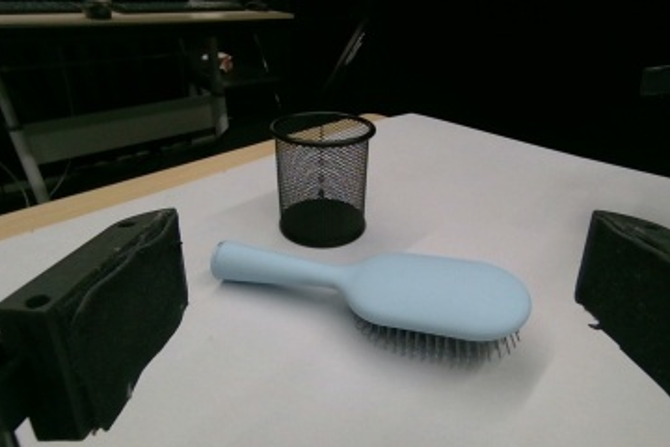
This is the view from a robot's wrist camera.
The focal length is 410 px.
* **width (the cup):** 7.5 cm
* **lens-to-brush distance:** 24.7 cm
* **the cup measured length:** 12.8 cm
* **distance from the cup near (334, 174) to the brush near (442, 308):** 14.2 cm
